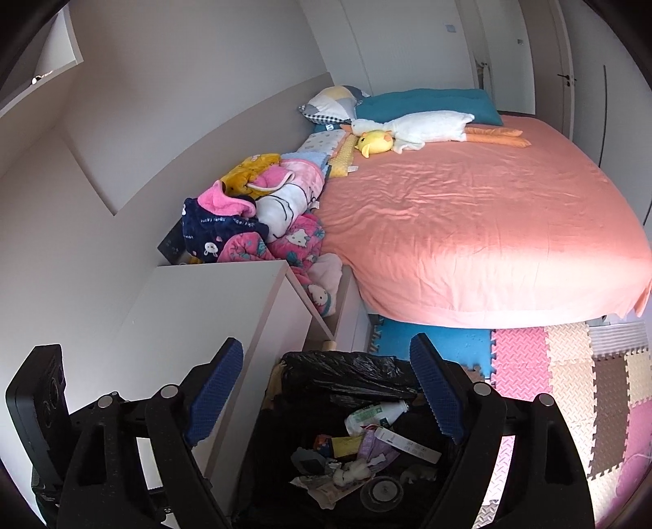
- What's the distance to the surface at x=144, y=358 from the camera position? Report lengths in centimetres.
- approximately 41.1 centimetres
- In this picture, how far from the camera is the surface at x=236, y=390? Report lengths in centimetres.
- approximately 32.6 centimetres
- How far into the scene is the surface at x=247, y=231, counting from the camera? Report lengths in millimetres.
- approximately 651 millimetres
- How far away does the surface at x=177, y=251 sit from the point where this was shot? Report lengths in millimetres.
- approximately 724 millimetres
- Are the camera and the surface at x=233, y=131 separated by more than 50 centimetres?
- yes
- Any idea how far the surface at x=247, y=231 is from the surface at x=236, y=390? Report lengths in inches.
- approximately 17.4 inches
